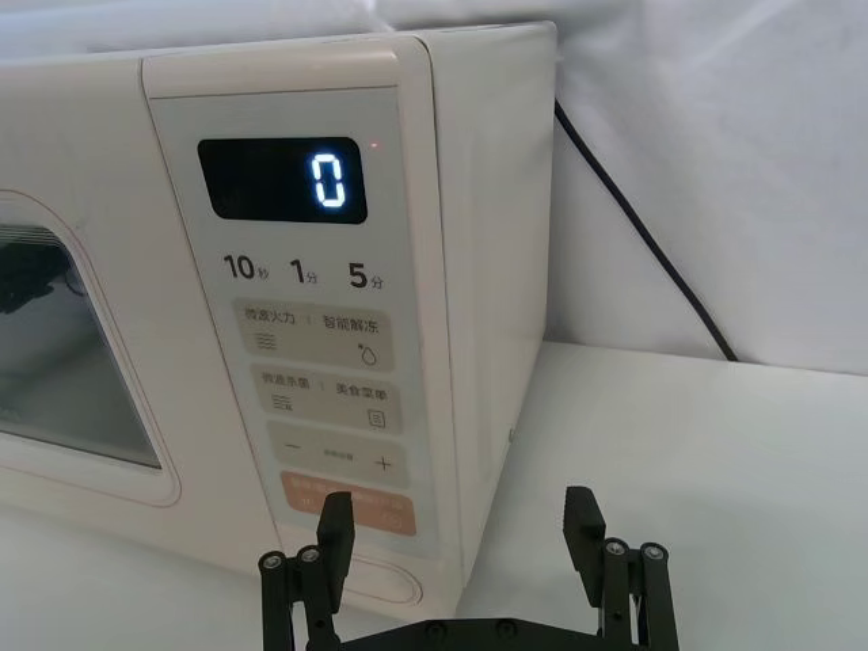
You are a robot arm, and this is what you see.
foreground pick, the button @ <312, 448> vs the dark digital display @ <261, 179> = The dark digital display
